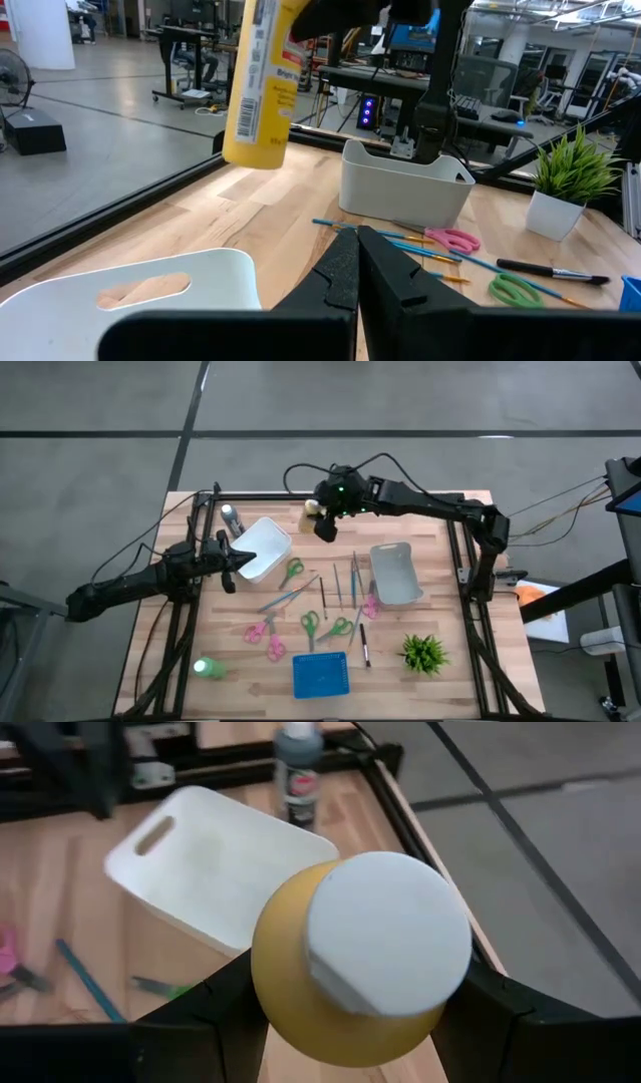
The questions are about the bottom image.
What is the distance between the camera and the yellow-orange squeeze bottle seen at <350, 962>? [meters]
Answer: 0.05 metres.
The spot at <582, 742> — depth? [meters]
Answer: 2.18 metres.
Distance of the yellow-orange squeeze bottle seen at <350, 962> relative to the spot at <582, 742>? [meters]
Answer: 2.97 metres.
Depth reading at the spot at <406, 765>? [meters]
Answer: 1.94 metres.
If I'm looking through this camera, how far away is the spot at <435, 754>? [meters]
Answer: 2.02 metres.
How much farther into the scene does the spot at <270, 810> lie than the spot at <120, 961>? [meters]
Answer: 0.13 metres.
What's the distance to the spot at <504, 757> from the camera position? [meters]
Answer: 2.04 metres.
Tell me how far into the scene the spot at <512, 815> sits, measured from the camera. [meters]
Answer: 1.77 metres.
